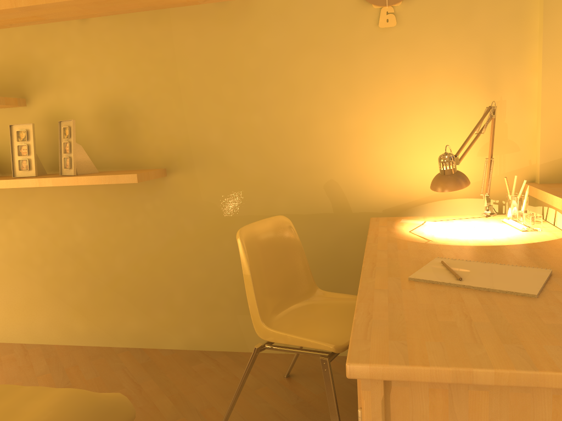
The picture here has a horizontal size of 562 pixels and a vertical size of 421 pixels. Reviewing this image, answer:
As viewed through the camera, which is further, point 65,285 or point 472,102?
point 65,285

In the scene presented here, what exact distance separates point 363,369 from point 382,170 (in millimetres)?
1515

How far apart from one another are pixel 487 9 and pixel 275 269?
140cm

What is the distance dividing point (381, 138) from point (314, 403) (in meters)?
1.19

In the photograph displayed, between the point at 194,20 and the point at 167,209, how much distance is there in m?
0.93

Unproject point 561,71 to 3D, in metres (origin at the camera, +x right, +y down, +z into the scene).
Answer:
(1.14, -0.56, 1.97)

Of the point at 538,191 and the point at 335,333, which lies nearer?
the point at 335,333

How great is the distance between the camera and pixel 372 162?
7.35 feet

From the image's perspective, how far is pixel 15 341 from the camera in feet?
9.30

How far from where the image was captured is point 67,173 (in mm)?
2350

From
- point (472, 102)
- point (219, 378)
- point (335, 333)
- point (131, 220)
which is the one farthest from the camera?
point (131, 220)

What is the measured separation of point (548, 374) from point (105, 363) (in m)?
2.25

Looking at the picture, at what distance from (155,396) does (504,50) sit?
2.12 meters

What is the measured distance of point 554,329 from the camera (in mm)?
919

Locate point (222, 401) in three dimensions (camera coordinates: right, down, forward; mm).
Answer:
(-252, 816, 2077)

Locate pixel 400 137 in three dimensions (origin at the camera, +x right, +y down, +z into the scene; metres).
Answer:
(0.54, -0.33, 2.20)

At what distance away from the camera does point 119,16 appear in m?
2.38

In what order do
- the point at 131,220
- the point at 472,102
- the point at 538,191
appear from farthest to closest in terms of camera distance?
the point at 131,220
the point at 472,102
the point at 538,191

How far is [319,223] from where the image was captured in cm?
234

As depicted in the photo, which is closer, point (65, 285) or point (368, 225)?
point (368, 225)

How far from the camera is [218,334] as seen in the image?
255 cm

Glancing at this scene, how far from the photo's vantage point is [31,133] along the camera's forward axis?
7.93ft

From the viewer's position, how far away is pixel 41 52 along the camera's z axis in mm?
2494
